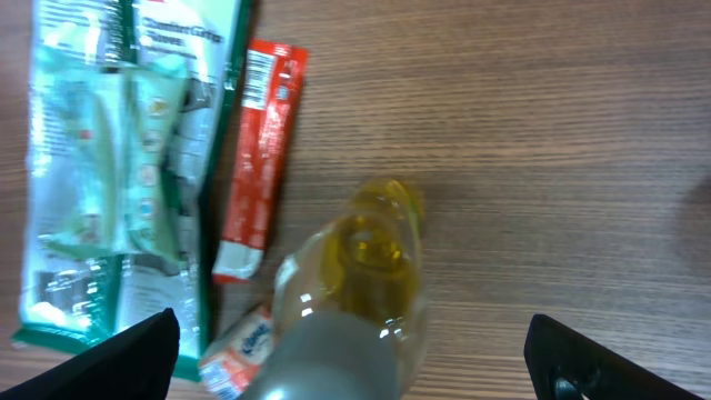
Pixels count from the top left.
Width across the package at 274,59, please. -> 2.7 cm
